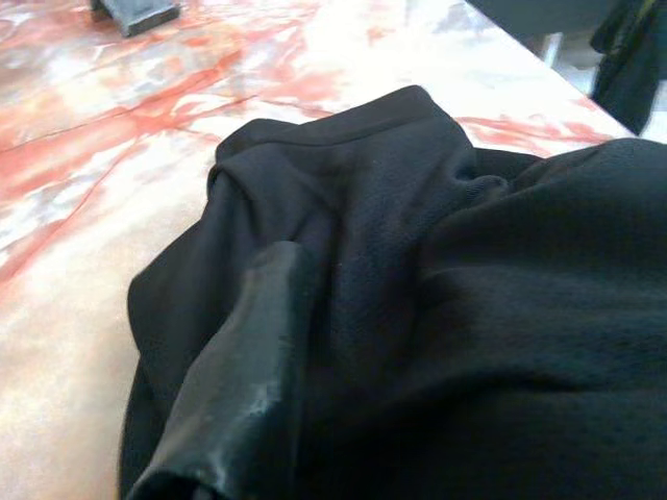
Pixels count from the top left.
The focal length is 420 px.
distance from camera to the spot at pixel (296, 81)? 28.1 centimetres
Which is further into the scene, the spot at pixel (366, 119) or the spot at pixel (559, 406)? The spot at pixel (366, 119)
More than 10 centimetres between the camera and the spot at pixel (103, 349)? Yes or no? Yes
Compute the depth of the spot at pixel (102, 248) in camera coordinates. 18.8 centimetres
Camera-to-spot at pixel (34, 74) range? 33.5 centimetres
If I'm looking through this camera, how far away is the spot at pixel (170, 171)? 22.3 centimetres
